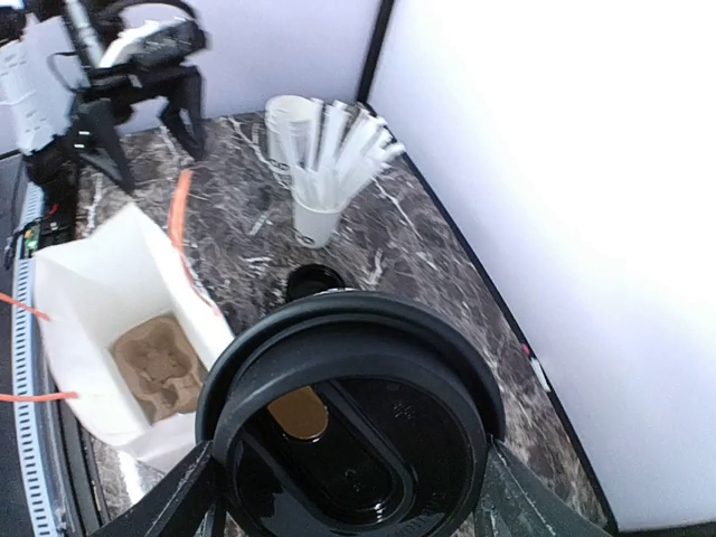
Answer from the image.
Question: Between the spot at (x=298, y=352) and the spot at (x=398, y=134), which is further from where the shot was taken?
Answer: The spot at (x=398, y=134).

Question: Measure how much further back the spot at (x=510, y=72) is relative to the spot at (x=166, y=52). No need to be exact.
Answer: Approx. 335mm.

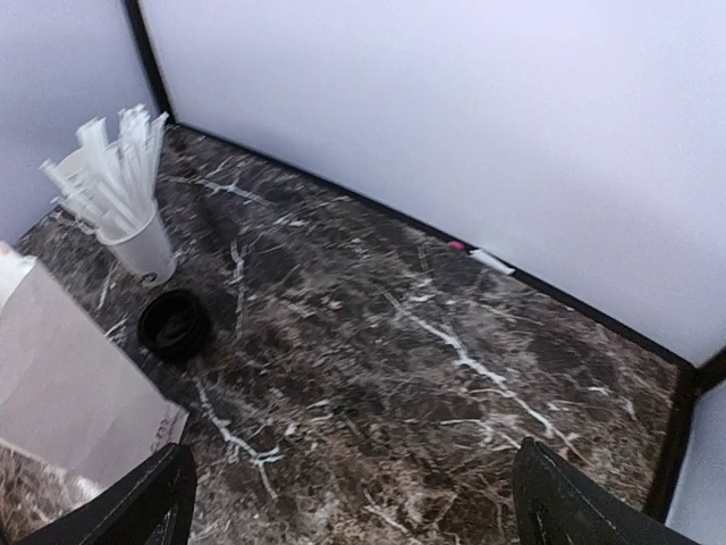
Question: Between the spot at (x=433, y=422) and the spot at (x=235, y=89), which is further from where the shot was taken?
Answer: The spot at (x=235, y=89).

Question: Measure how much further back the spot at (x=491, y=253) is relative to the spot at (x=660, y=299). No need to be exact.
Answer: Approx. 150mm.

